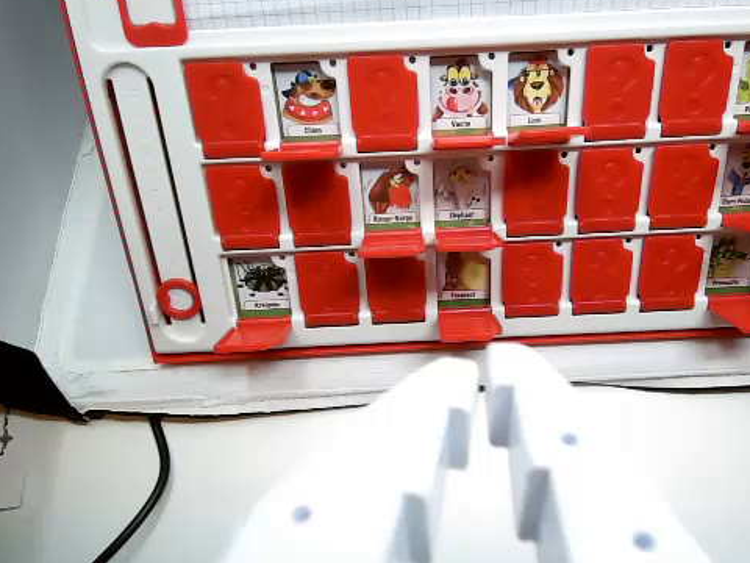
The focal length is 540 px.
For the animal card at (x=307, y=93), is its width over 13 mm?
Yes
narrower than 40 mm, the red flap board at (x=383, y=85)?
Yes
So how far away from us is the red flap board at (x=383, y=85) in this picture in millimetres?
Approx. 222 mm
